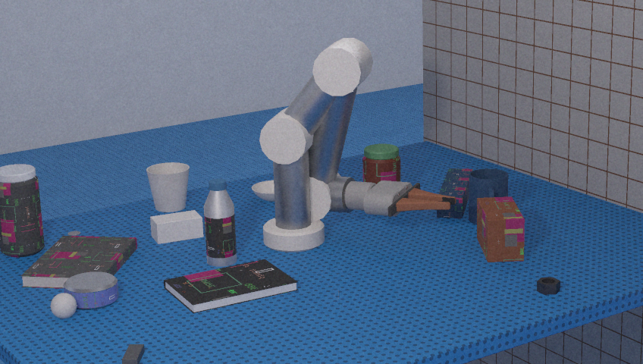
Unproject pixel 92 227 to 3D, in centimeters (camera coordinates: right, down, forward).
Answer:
(-42.7, 8.6, 242.1)

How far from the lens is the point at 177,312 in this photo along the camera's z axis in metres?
2.017

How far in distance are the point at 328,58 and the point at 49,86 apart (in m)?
3.515

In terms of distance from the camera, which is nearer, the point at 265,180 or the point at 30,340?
the point at 30,340

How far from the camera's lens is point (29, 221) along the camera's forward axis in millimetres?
2262

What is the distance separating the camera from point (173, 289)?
208.2 cm

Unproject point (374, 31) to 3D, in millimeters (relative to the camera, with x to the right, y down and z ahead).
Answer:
(254, -725, 6241)

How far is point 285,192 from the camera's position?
7.384 ft

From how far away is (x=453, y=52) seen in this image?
2.797 metres

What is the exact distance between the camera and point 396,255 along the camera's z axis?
2227mm

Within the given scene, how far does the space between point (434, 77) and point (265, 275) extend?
914 mm

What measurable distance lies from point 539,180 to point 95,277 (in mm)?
983

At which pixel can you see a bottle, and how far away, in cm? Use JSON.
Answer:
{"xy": [220, 225], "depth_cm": 218.2}

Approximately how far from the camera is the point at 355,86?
2147 millimetres

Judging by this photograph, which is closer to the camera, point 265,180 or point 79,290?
point 79,290

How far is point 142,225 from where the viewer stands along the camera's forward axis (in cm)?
242.5

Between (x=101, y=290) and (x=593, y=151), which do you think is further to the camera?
(x=593, y=151)

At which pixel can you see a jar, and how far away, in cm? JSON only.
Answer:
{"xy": [20, 211], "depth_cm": 225.0}

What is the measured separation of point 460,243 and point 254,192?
46.4 cm
